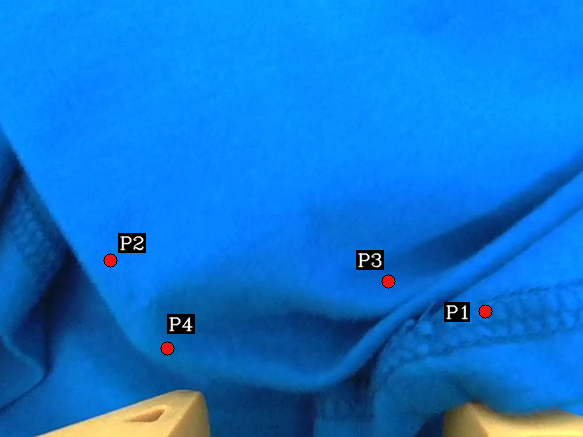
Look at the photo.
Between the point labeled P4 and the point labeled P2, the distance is 1.9 cm.
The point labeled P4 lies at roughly 8.8 cm from the camera.
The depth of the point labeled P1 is 7.4 cm.
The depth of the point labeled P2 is 8.8 cm.
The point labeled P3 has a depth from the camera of 8.5 cm.
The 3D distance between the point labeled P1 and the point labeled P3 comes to 1.8 cm.
